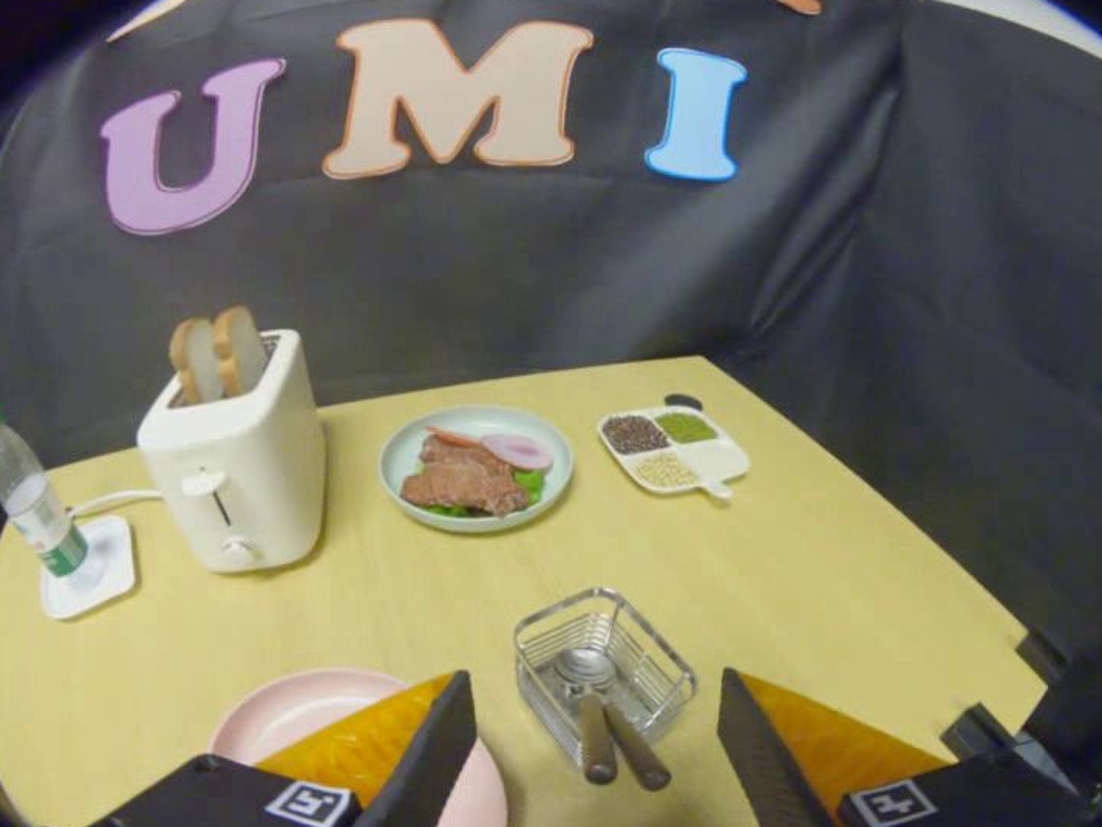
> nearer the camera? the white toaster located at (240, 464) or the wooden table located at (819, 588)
the white toaster
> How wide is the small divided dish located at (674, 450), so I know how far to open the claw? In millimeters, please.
about 173mm
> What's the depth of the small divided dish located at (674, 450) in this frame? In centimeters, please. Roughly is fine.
about 58cm
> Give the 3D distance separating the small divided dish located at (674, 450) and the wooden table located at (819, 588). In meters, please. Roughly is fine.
about 0.24m
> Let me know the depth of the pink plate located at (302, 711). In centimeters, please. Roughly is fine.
about 27cm
